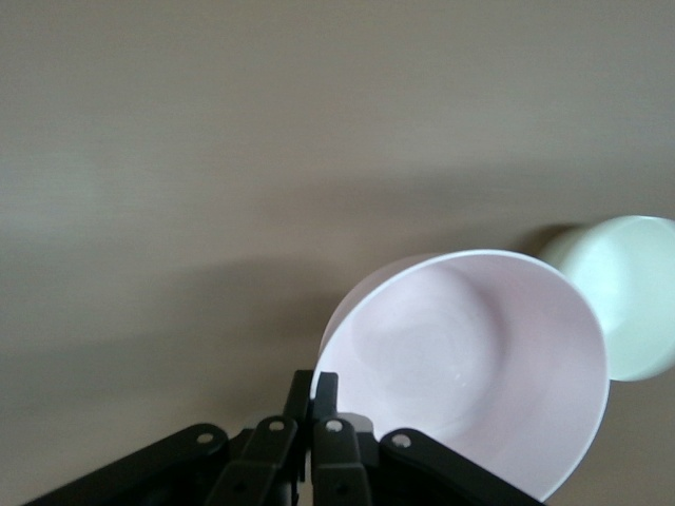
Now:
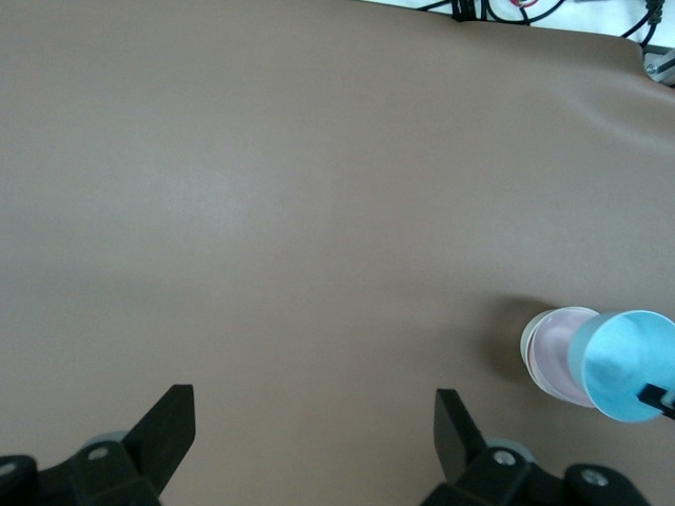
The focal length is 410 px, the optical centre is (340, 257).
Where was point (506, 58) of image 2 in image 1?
out of view
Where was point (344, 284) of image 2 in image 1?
[174, 289]
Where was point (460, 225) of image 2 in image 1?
[368, 109]
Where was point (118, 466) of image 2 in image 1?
on the gripper
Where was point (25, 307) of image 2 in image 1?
out of view
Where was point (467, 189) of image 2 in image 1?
[364, 31]
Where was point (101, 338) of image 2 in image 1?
out of view
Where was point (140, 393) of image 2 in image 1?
out of view
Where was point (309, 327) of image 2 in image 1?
[133, 393]
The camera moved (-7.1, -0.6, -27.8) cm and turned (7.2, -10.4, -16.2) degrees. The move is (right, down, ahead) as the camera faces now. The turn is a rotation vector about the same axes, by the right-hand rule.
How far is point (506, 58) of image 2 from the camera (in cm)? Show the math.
Match in image 1: out of view, so can't triangulate
Depth ≈ 54.4 cm
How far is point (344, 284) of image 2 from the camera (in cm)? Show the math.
Match in image 1: (174, 289)
Lens distortion: small
Corrected for the turn = (174, 289) rotated by (-7.2, 10.4, 16.2) degrees = (244, 302)
Shift in x = 244 − 344 = -100 px
Pixels from centre = 244 − 340 = -96 px
Depth = (focal length × move right − pixels from centre × move ahead) ÷ shift = (410 × (-7.1) − (-96) × (-27.8)) ÷ (-100) = (-2911 − 2668.8) ÷ (-100) = -5579.8 ÷ (-100) = 55.8 cm
